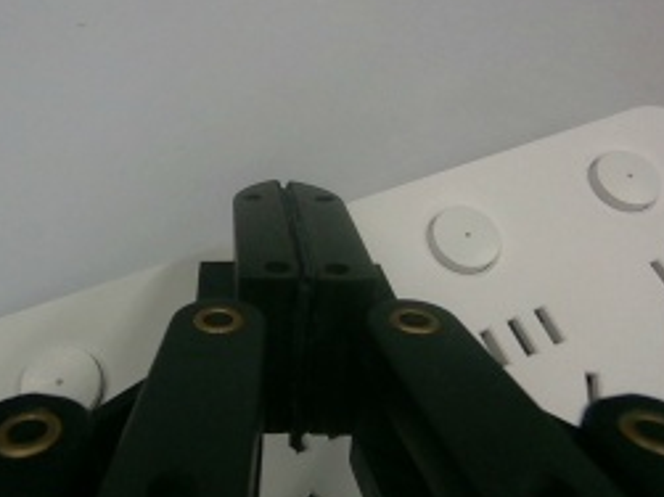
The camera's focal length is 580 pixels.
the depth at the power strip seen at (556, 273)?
12.6 cm.

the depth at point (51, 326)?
10.1 cm.

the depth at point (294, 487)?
9.7 cm.

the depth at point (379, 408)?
7.5 cm.

